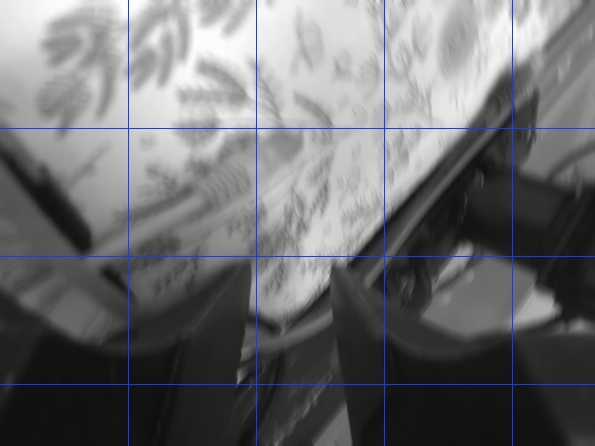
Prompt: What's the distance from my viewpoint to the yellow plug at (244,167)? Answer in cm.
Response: 11.8

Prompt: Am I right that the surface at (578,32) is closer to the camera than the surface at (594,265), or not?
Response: nope

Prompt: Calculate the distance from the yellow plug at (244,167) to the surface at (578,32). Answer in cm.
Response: 33.9

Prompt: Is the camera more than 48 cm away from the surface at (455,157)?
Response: nope

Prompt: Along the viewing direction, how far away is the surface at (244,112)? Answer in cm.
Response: 12.2

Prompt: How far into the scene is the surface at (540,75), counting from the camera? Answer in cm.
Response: 28.0

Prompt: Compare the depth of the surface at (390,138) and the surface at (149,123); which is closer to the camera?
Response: surface at (149,123)

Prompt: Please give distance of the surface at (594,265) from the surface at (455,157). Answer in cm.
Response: 9.6

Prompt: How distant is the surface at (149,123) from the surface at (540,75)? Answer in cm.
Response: 30.7

